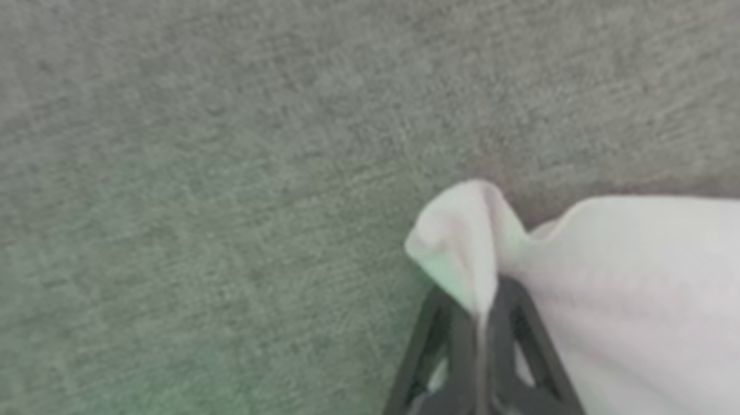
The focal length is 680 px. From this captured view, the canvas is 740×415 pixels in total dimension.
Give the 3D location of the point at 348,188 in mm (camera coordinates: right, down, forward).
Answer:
(-3, -3, 98)

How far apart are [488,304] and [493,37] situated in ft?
0.124

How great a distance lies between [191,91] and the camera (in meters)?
0.100

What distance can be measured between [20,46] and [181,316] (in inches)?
1.75

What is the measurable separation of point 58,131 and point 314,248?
0.039m

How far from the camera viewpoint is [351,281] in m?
0.098

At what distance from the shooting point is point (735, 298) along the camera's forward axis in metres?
0.086

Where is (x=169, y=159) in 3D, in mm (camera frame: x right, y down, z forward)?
(-28, -7, 101)

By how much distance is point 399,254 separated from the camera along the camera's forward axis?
0.318ft

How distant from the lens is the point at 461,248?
9.3 cm

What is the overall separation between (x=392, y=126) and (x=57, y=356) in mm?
57

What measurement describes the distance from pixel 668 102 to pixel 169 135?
7.1cm

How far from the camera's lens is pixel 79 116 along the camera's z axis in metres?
0.102

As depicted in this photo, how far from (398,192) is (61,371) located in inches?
2.12

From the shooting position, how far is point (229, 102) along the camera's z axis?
10.0cm

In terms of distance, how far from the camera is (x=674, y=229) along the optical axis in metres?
0.087

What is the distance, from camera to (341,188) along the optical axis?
0.321 feet

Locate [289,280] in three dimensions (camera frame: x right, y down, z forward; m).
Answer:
(-0.011, 0.010, 0.099)
